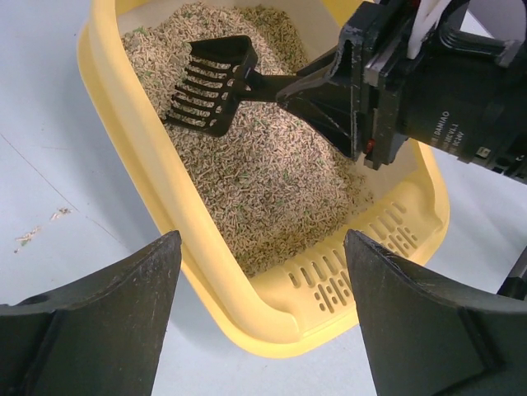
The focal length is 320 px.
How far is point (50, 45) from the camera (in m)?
0.345
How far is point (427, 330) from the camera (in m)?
0.073
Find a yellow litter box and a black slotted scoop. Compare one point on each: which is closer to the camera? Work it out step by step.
Yellow litter box: at (281, 313), depth ≈ 25.1 cm
Black slotted scoop: at (222, 78), depth ≈ 30.3 cm
Comparison: 25.1 < 30.3
Answer: yellow litter box
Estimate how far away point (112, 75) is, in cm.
21.9
